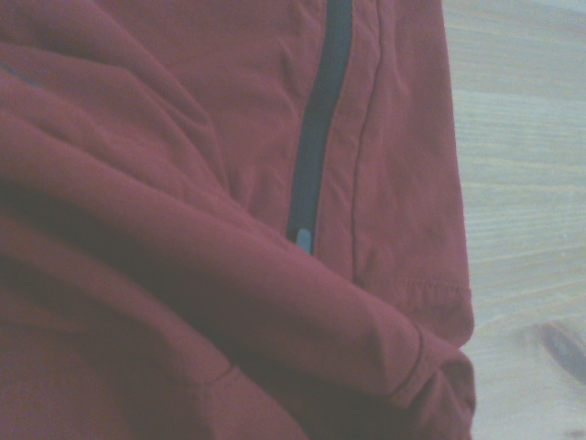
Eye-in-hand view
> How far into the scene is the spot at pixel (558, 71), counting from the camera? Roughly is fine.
Roughly 26 cm.
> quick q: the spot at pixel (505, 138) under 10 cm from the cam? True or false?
False.
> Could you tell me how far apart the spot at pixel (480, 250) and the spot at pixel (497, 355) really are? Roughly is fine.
Roughly 4 cm.
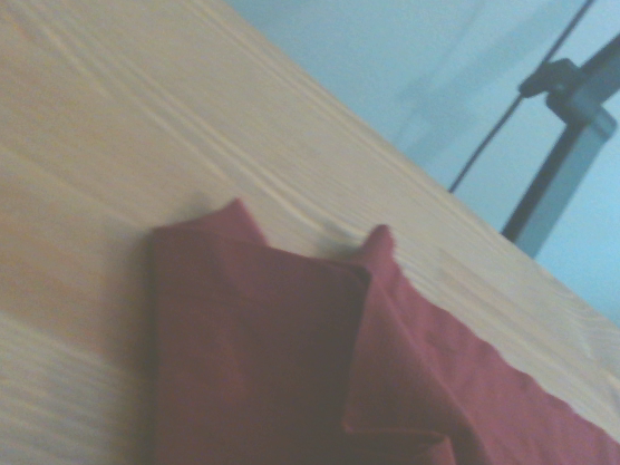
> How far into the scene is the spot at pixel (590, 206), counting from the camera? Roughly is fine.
Roughly 75 cm.
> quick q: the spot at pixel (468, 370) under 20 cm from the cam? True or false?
False.
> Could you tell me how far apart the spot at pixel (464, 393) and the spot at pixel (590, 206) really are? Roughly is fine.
Roughly 53 cm.
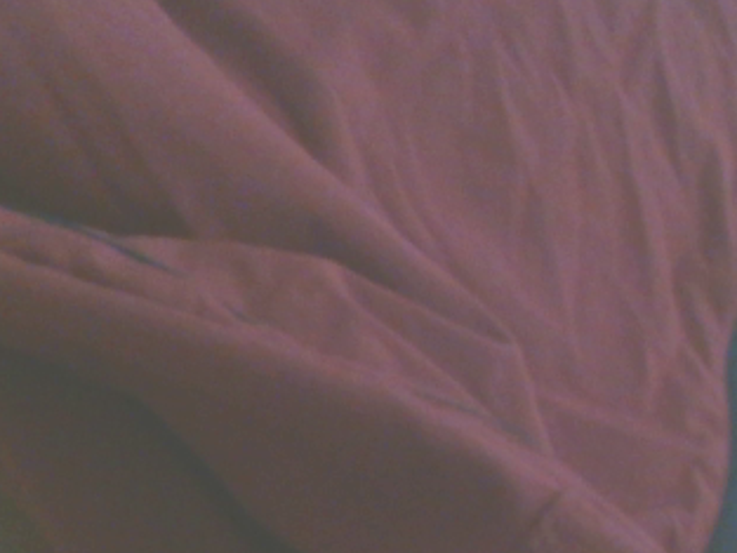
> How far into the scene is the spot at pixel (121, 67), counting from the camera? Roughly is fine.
Roughly 30 cm.
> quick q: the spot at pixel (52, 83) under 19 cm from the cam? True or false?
False.
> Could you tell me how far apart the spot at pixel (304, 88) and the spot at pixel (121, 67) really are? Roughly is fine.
Roughly 6 cm.
